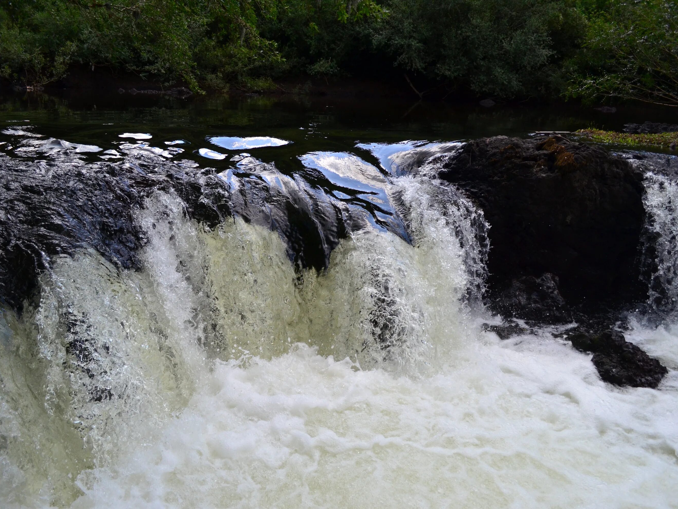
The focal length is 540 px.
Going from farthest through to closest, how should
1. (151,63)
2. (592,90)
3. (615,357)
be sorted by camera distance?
(151,63) → (592,90) → (615,357)

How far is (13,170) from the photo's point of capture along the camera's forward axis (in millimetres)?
4427

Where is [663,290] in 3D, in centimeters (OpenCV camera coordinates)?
(334, 37, 553)

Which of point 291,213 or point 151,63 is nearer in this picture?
point 291,213

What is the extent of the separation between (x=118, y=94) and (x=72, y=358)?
13.9 m

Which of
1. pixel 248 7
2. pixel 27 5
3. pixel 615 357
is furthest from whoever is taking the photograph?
pixel 27 5

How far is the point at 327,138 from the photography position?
7.35 metres

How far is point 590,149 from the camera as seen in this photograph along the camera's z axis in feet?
18.1

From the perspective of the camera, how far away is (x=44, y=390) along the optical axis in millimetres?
3129

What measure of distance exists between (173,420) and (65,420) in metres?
0.67

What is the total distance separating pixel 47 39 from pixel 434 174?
16594 millimetres

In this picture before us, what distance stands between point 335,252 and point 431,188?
142 cm

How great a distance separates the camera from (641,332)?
5.38 meters

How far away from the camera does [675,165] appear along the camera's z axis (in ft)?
19.4

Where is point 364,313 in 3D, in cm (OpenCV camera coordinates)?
(21, 49, 448)

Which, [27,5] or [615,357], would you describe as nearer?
[615,357]

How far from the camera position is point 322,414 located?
381 centimetres

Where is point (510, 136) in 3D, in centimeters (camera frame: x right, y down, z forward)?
(257, -177, 806)

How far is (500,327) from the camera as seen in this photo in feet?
17.1

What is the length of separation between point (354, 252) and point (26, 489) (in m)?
2.85

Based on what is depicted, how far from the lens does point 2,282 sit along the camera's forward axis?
10.7 feet

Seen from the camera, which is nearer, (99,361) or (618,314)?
(99,361)

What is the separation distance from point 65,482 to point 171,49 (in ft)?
19.6
